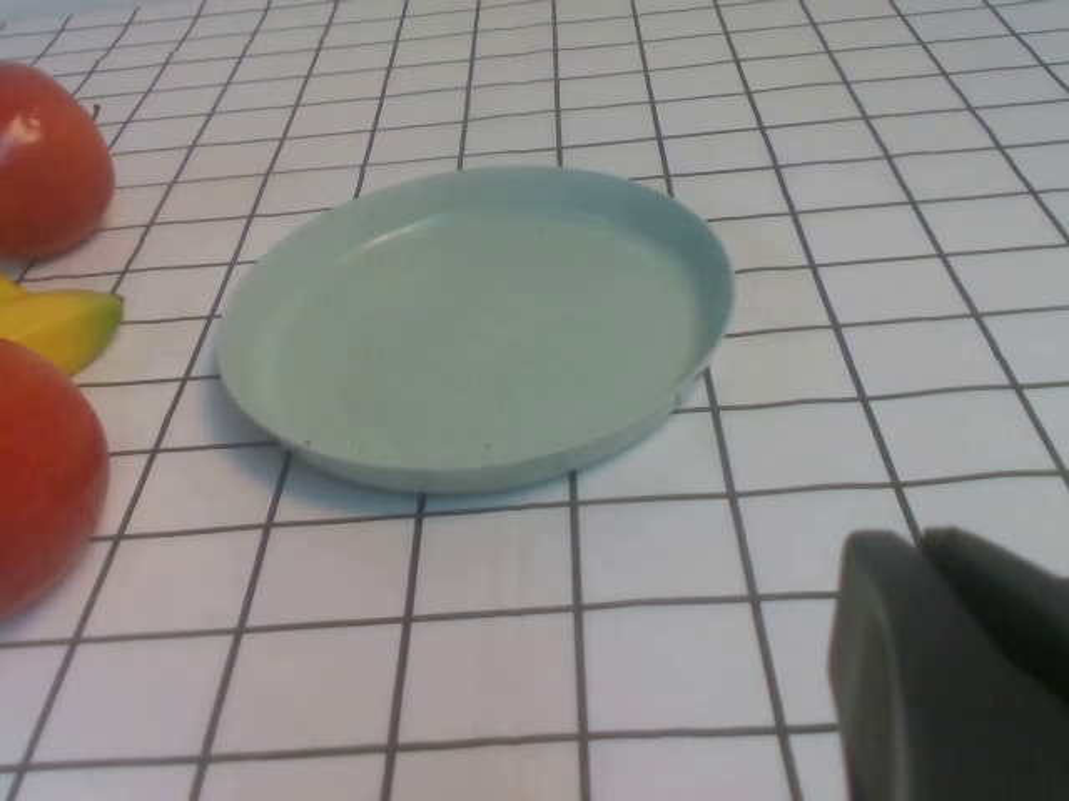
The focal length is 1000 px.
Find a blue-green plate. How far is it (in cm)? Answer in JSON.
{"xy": [475, 326], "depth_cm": 38.1}
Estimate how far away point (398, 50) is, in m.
0.61
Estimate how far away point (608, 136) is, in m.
0.50
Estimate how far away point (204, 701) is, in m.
0.27
